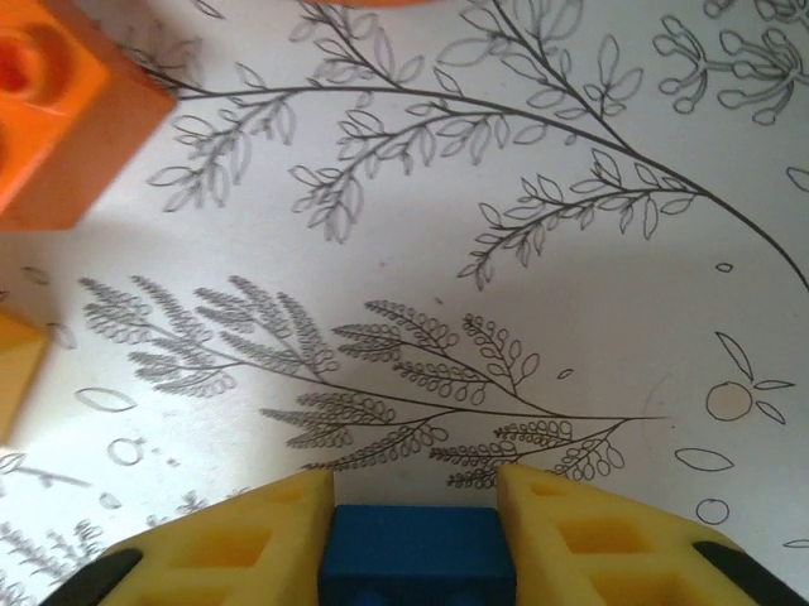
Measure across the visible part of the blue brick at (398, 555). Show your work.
Physical size ≈ 3.1 cm
Endpoints: (324, 555), (510, 555)
Size in pixels = 510 − 324 = 186 px
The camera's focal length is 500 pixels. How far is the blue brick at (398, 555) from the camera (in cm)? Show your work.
Depth = focal length × physical size ÷ size in pixels = 500 × 3.1 ÷ 186 = 8.3 cm
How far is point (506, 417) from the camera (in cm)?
9.4
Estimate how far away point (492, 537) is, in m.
0.09
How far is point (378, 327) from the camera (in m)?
0.09
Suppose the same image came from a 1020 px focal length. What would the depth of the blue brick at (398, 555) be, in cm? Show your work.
Depth = focal length × physical size ÷ size in pixels = 1020 × 3.1 ÷ 186 = 17.0 cm
